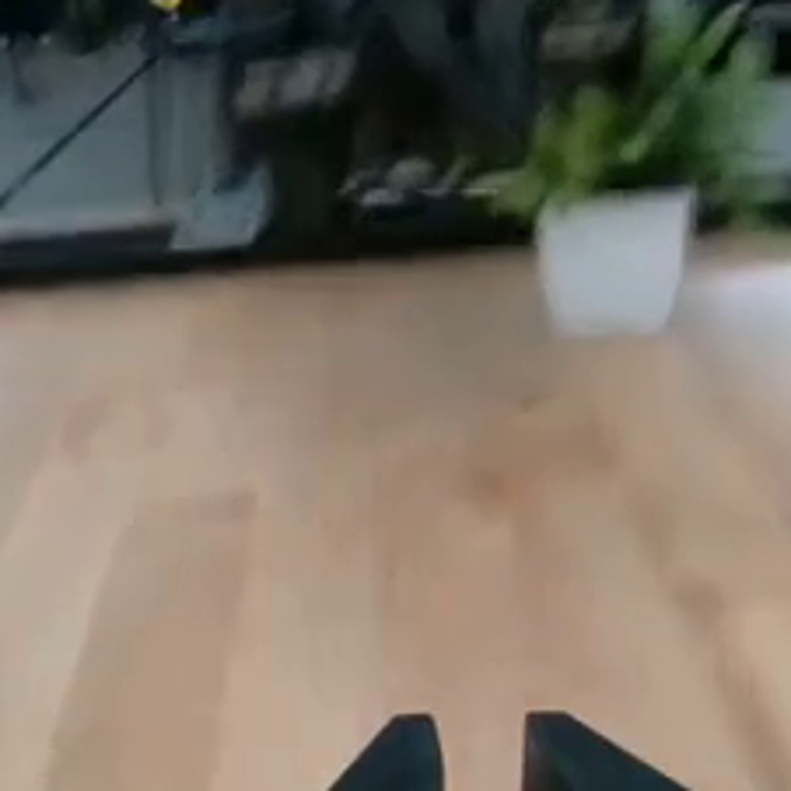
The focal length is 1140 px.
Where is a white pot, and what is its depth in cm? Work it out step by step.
Position in the image: (610, 239)
Opposite edges: (542, 269), (685, 258)
Size in pixels = sqrt((685 - 542)^2 + (269 - 258)^2) = 143 px
Actual size: about 6.6 cm
Distance from the camera = focal length * actual size / size in pixels = 1140 * 6.6 / 143 = 52.6 cm
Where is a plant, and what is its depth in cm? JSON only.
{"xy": [656, 134], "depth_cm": 48.2}
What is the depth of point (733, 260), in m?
0.643
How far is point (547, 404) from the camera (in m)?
0.498
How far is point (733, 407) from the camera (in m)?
0.480
